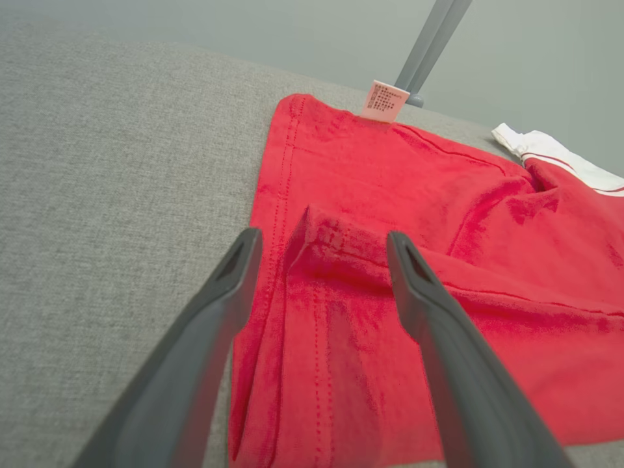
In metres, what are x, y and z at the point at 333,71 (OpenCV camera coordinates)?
(0.037, -0.283, 0.536)

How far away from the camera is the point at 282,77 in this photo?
25.3 cm

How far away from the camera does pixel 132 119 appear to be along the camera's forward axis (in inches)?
6.79

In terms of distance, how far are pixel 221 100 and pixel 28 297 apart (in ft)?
0.503

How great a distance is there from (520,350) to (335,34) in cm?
51.2

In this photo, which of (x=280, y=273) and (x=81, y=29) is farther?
(x=81, y=29)

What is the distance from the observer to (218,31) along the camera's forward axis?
462 mm

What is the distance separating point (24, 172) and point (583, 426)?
26.8cm

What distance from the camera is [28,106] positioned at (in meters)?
0.159

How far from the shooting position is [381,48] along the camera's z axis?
0.517m

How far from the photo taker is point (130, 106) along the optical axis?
0.178 m

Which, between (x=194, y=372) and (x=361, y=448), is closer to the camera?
(x=194, y=372)

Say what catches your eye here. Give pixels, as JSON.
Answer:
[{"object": "garment", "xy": [340, 247]}]

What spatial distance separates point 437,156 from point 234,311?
198mm

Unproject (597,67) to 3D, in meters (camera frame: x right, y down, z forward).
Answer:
(0.570, -0.333, 0.592)

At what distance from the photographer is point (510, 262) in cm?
18.1

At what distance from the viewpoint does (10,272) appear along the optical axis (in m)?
0.111

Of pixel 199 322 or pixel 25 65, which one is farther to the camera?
pixel 25 65
